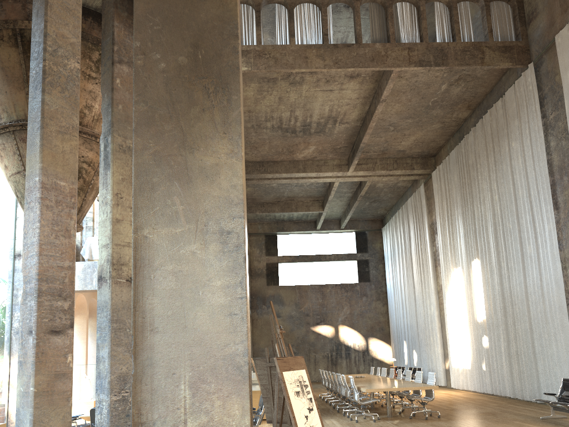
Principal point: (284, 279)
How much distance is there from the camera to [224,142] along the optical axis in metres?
4.92

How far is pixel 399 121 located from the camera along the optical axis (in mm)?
16840

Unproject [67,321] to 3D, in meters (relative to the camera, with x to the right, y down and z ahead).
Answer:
(-1.78, 0.34, 4.01)

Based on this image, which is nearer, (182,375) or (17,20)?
(182,375)

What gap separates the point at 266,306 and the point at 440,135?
46.3 feet

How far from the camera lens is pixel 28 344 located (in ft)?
12.6

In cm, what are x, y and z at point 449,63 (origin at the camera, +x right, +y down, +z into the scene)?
(430, -563, 1271)

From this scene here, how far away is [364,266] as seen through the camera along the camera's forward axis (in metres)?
29.0

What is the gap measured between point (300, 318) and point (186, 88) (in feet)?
78.1

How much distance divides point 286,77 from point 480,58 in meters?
5.19

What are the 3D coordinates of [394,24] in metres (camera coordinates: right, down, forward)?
(2.88, -6.69, 12.83)

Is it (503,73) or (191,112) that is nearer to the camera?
(191,112)

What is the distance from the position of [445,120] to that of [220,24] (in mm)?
13680

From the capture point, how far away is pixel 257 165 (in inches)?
778

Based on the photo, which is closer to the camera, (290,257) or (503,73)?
(503,73)

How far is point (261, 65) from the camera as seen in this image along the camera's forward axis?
41.0ft

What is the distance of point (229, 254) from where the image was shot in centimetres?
474

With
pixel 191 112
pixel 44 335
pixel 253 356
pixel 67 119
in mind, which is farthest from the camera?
pixel 253 356

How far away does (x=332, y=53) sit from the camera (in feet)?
41.5

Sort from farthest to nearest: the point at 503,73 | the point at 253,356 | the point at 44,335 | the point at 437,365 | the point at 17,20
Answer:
the point at 253,356
the point at 437,365
the point at 503,73
the point at 17,20
the point at 44,335

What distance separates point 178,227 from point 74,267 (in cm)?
106

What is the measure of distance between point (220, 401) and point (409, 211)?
66.5 feet

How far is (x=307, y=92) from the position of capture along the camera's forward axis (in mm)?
14705
